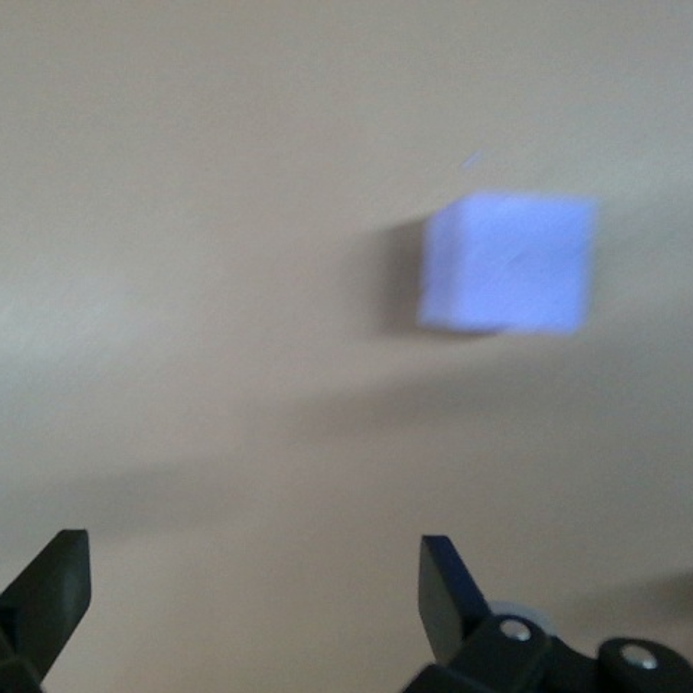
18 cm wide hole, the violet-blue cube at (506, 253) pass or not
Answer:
yes
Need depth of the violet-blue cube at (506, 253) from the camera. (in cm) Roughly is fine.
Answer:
The depth is 25 cm.
